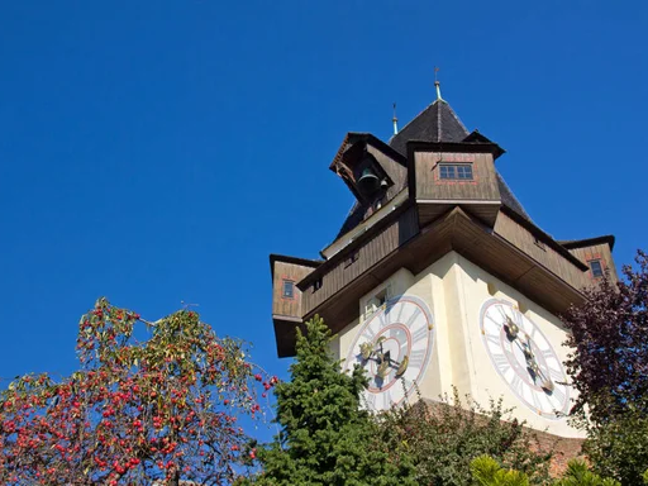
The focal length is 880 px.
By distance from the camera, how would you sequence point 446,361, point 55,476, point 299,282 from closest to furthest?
point 55,476 < point 446,361 < point 299,282

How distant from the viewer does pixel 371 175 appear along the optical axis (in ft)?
70.7

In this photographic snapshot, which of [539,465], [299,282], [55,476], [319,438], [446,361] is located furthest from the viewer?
[299,282]

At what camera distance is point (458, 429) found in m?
12.5

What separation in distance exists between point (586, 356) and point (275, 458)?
634cm

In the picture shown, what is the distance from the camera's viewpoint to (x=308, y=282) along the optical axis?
20.4 meters

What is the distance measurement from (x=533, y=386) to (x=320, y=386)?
7587mm

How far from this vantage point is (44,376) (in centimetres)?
965

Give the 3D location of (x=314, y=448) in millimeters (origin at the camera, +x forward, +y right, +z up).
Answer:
(10502, -113, -2451)

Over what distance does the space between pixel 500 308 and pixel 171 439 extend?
1042cm

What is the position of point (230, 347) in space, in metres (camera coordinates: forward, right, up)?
(10.32, -1.09, -1.22)

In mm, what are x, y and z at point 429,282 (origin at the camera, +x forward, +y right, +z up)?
(17979, 2159, -814)

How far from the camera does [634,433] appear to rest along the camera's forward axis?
10.5 meters

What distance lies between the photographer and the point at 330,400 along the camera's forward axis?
11.0m

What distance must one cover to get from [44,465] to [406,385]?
9145 millimetres

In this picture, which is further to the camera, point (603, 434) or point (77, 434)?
point (603, 434)

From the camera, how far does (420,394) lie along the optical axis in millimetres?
16342

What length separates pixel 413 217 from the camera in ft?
60.0

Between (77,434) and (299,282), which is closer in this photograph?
(77,434)

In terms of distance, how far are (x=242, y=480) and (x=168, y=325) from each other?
196cm

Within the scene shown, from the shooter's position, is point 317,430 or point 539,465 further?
point 539,465

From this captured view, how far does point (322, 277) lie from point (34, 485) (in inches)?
471

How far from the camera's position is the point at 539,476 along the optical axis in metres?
11.3
